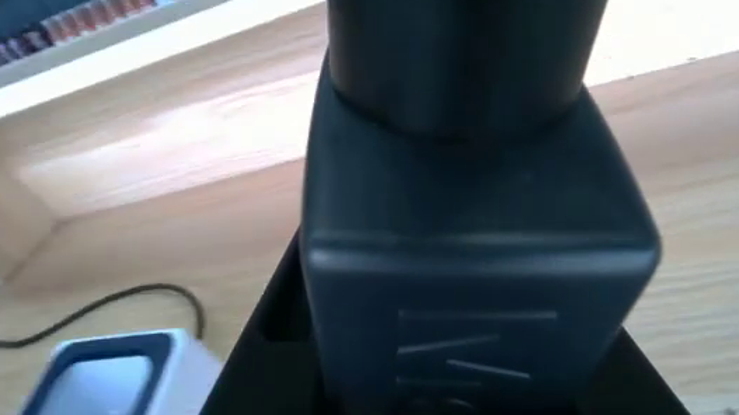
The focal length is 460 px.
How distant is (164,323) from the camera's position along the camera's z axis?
322 mm

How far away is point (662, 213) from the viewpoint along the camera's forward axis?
10.43 inches

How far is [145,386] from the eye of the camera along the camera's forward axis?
0.206 metres

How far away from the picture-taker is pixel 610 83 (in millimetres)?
388

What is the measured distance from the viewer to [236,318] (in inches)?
11.90

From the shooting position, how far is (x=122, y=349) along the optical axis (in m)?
0.219

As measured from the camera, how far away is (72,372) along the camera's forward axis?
0.224 metres

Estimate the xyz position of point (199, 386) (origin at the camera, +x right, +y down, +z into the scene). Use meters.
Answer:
(-0.083, 0.087, 0.222)

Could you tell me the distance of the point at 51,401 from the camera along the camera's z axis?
22.2cm

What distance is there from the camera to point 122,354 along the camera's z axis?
21.8 centimetres
